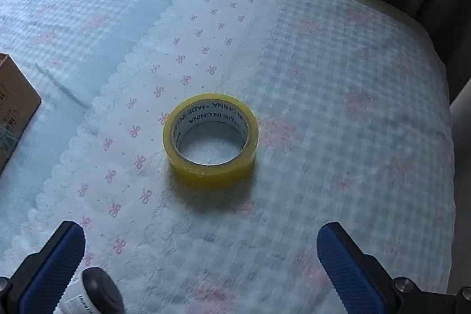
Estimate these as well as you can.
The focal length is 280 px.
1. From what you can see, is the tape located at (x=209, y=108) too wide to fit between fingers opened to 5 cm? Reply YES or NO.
YES
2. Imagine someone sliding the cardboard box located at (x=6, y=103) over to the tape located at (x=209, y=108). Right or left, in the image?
right
